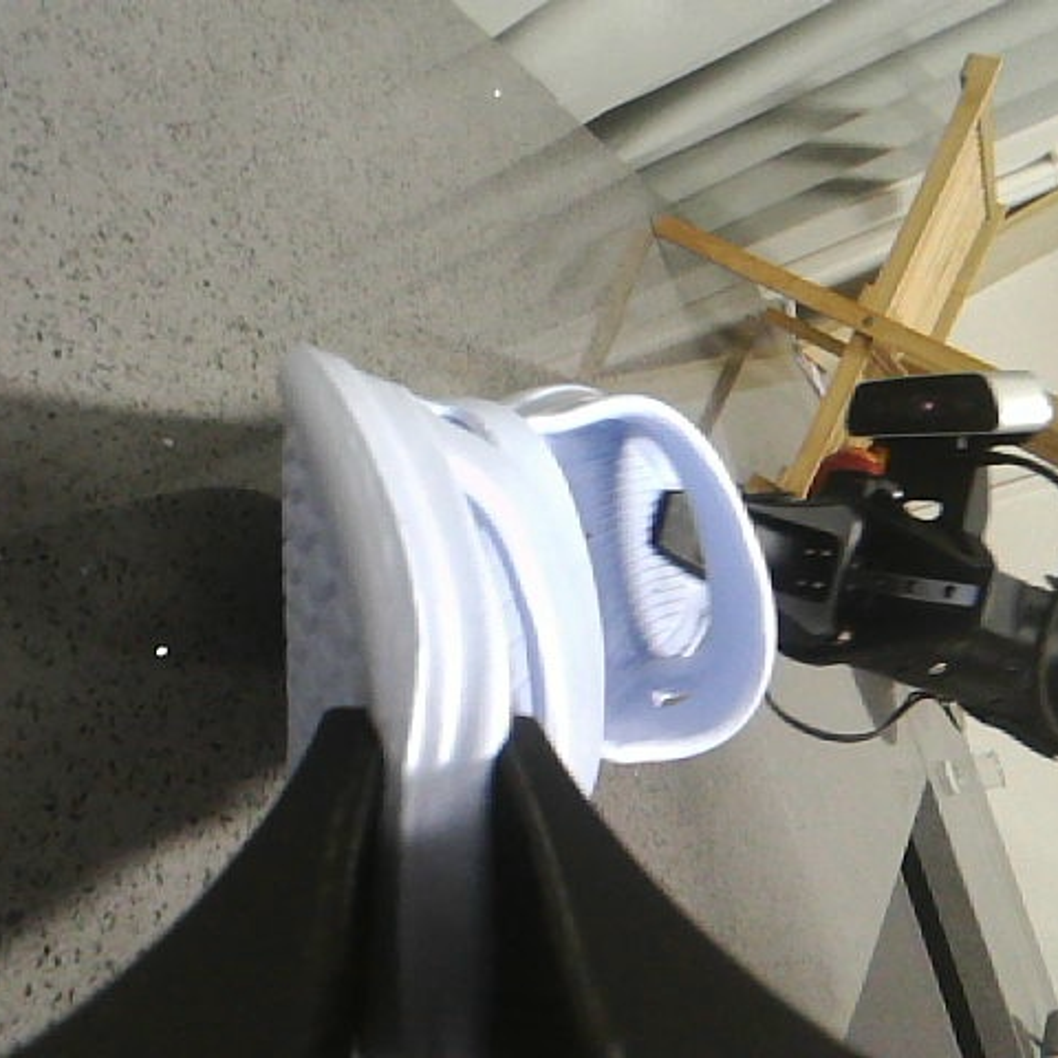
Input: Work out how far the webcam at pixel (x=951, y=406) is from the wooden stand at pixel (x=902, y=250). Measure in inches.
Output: around 18.0 inches
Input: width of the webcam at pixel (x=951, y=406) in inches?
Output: around 1.0 inches
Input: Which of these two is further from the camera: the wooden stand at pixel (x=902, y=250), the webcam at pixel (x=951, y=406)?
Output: the wooden stand
